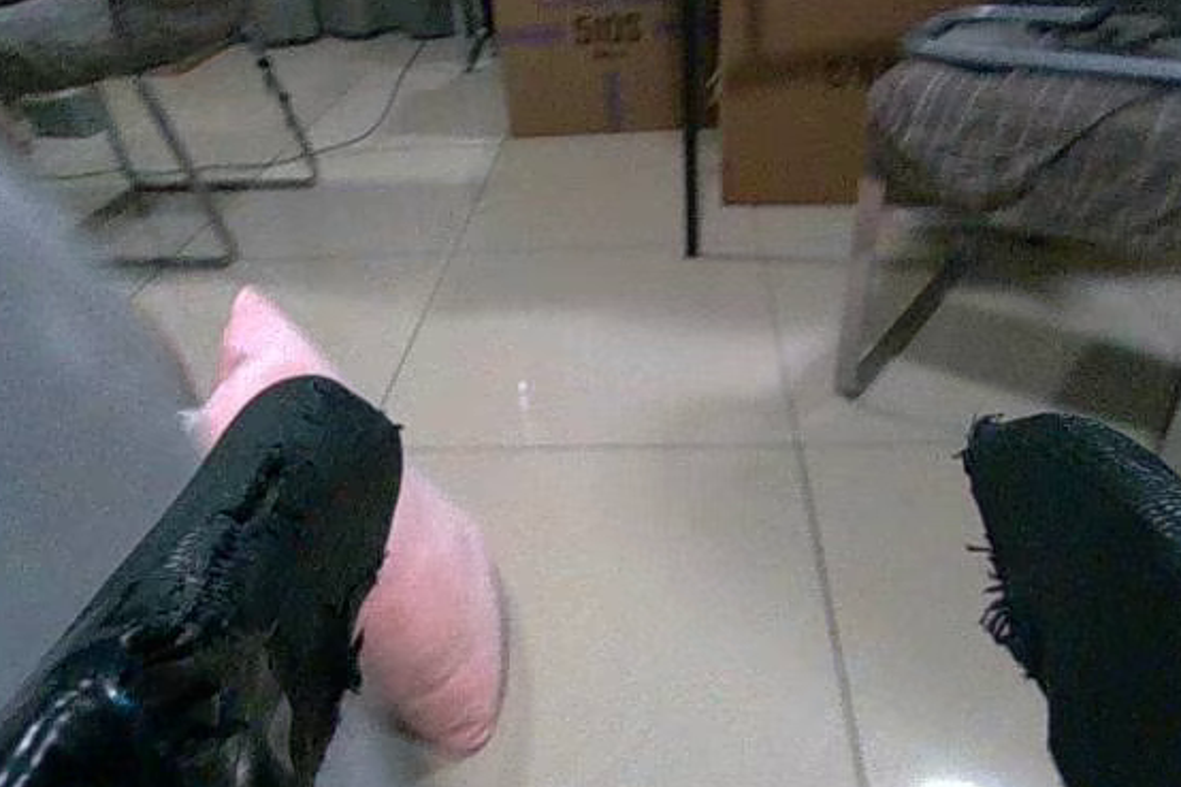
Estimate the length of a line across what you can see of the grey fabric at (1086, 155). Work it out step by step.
True size ≈ 13.8 cm
Edges: (1079, 237), (1094, 80)
Size in the image = √((1094 − 1079)² + (237 − 80)²) = 158 px
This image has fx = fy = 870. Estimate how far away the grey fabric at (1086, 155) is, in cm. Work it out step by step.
Distance = focal length × true size / size in the image = 870 × 13.8 / 158 = 76.0 cm
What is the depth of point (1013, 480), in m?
0.093
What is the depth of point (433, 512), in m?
0.773
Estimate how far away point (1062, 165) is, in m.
0.765
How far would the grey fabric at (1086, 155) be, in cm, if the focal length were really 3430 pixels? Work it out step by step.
Distance = focal length × true size / size in the image = 3430 × 13.8 / 158 = 299.6 cm
